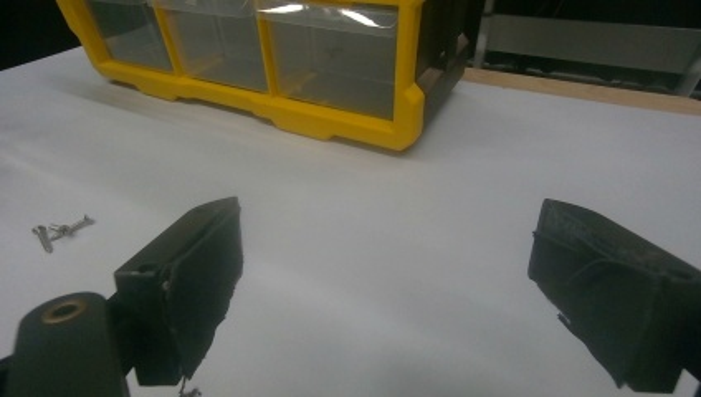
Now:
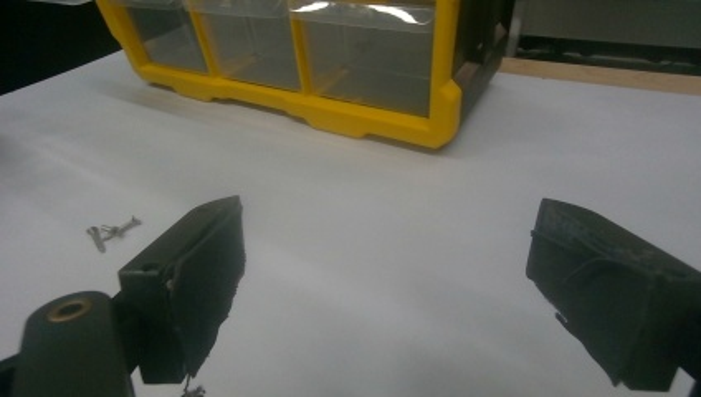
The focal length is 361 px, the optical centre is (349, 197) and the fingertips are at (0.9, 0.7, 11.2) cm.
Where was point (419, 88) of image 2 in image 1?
[385, 93]
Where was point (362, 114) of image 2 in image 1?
[329, 116]
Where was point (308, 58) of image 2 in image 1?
[275, 59]
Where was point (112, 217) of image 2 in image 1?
[62, 216]
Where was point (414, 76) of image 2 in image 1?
[380, 81]
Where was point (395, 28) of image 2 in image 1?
[360, 32]
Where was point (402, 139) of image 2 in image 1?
[368, 141]
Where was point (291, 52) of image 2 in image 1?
[258, 52]
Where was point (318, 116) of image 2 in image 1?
[284, 118]
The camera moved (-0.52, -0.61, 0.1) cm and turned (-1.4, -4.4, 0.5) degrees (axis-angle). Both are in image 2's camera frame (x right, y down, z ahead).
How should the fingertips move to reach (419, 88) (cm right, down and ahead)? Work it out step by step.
Match in image 1: (385, 93)
Lens distortion: small
With the camera's turn undone = (385, 93) rotated by (1.4, 4.4, -0.5) degrees = (413, 82)
Disparity in x = 413 − 419 = -6 px, too small to triangulate
Estimated depth ≈ 26.1 cm
Right of the camera = (x − centre x) × depth / focal length = (419 − 349) × 26.1 / 361 = 5.1 cm
Down from the camera = (y − centre y) × depth / focal length = (88 − 197) × 26.1 / 361 = -7.9 cm
From the fingertips = (right, down, depth) − fingertips = (5.1, -7.9, 26.1) − (0.9, 0.7, 11.2) = (4.2, -8.6, 14.9) cm
Is that point where the fingertips would close? no
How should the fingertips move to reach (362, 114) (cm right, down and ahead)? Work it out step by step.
Match in image 1: (329, 116)
Lens distortion: small
With the camera's turn undone = (329, 116) rotated by (1.4, 4.4, -0.5) degrees = (356, 107)
Disparity in y = 107 − 114 = -7 px, too small to triangulate
Estimated depth ≈ 28.6 cm
Right of the camera = (x − centre x) × depth / focal length = (362 − 349) × 28.6 / 361 = 1.0 cm
Down from the camera = (y − centre y) × depth / focal length = (114 − 197) × 28.6 / 361 = -6.6 cm
From the fingertips = (right, down, depth) − fingertips = (1.0, -6.6, 28.6) − (0.9, 0.7, 11.2) = (0.1, -7.3, 17.4) cm
Is that point where the fingertips would close? no
